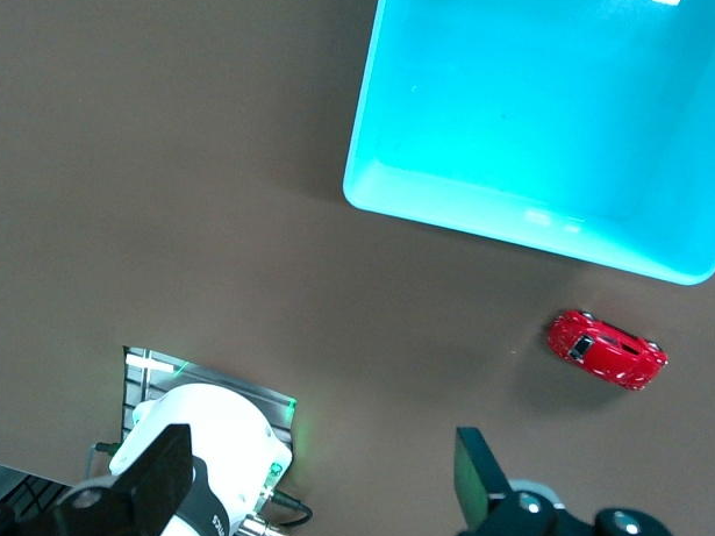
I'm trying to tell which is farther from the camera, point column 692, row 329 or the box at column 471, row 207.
Point column 692, row 329
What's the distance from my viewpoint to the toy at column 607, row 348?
38.5 cm
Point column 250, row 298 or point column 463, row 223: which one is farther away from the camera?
Point column 250, row 298
